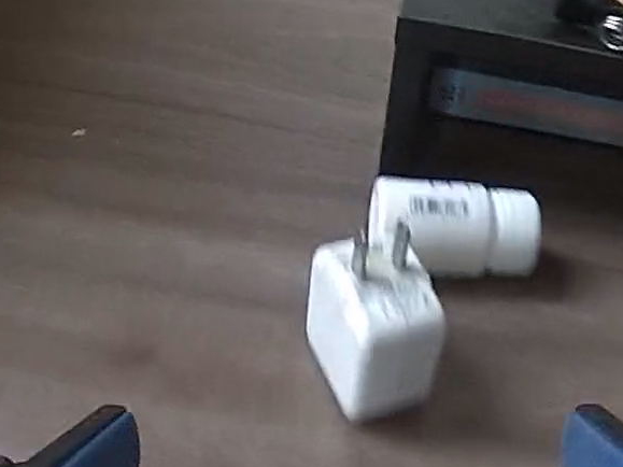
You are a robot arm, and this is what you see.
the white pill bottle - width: 3.2 centimetres.
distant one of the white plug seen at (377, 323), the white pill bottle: The white pill bottle.
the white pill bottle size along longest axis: 5.9 centimetres.
